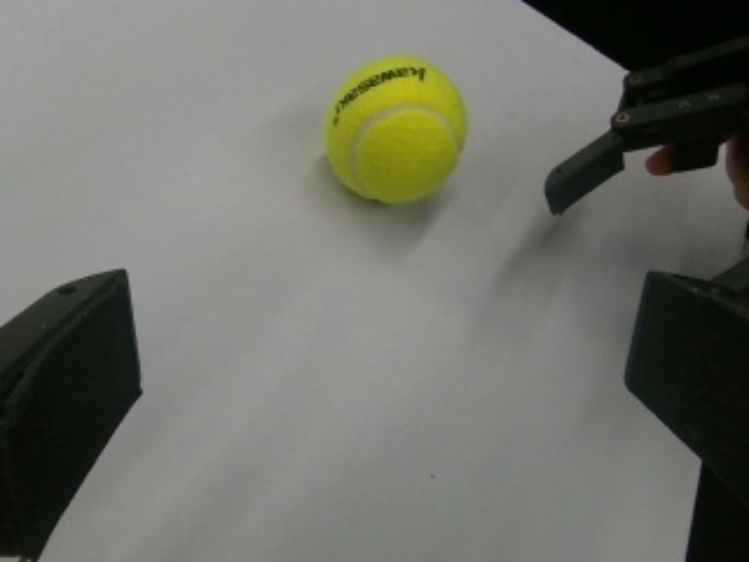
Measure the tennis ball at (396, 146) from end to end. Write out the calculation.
Physical span ≈ 6.2 cm
Endpoints: (396, 57), (396, 202)
Span in pixels = 202 - 57 = 145 px
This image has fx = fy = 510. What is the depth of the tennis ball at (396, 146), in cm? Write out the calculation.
Depth = focal length · physical span / span in pixels = 510 · 6.2 / 145 = 21.8 cm
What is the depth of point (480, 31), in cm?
35.7
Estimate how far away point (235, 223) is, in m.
0.235
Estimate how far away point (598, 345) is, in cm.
26.0
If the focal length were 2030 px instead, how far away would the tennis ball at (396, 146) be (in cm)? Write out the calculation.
Depth = focal length · physical span / span in pixels = 2030 · 6.2 / 145 = 86.8 cm
